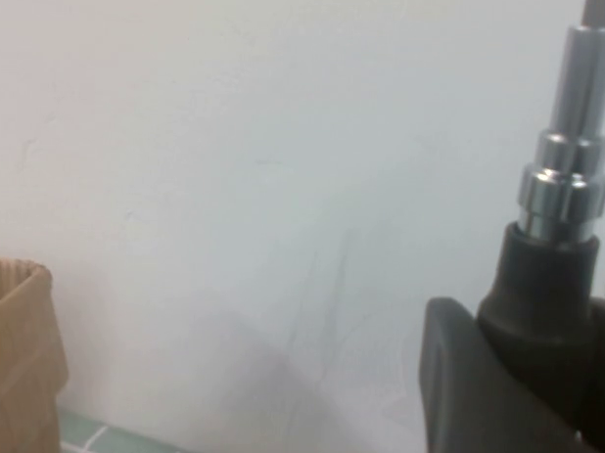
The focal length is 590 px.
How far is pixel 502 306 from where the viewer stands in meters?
0.100

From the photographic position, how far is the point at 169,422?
0.427 meters

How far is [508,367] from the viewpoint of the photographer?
0.289ft

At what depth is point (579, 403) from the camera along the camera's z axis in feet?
0.252

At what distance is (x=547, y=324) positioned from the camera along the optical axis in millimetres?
96

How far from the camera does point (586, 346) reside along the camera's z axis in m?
0.093

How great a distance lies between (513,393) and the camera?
7.7 cm
